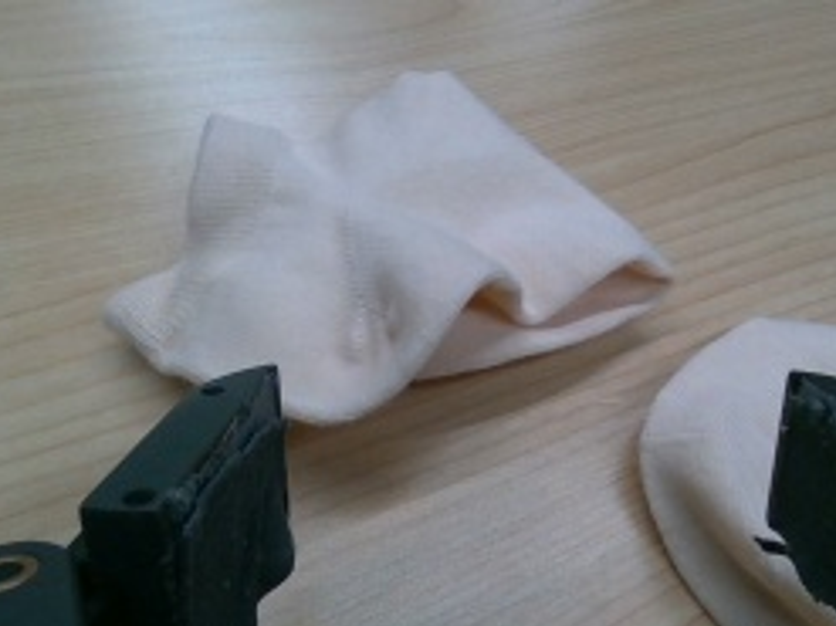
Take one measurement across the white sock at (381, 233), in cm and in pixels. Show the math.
Actual size ≈ 10.2 cm
Edges: (114, 325), (559, 173)
Size in pixels = √((559 − 114)² + (325 − 173)²) = 470 px
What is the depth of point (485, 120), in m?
0.177
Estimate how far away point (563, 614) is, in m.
0.126
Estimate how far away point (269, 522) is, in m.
0.090
